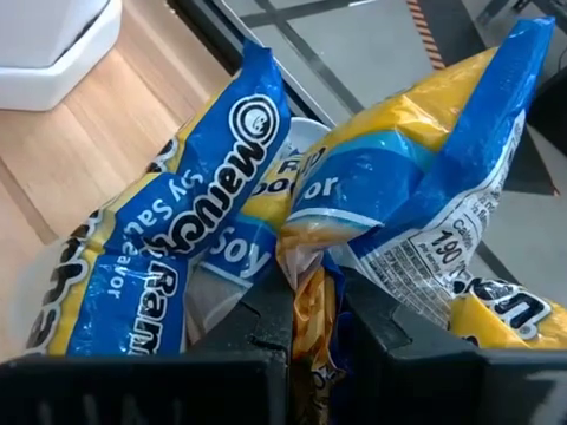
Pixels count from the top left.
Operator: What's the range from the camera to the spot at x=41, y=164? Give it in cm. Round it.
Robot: That's 14 centimeters.
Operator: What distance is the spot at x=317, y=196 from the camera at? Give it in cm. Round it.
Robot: That's 9 centimeters.
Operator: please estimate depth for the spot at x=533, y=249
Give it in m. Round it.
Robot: It's roughly 1.58 meters from the lens.
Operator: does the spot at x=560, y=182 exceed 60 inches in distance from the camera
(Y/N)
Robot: Y
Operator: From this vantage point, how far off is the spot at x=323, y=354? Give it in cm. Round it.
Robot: 7 centimeters, roughly.
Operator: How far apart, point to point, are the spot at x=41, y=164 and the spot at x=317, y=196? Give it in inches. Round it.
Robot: Estimated: 4 inches.
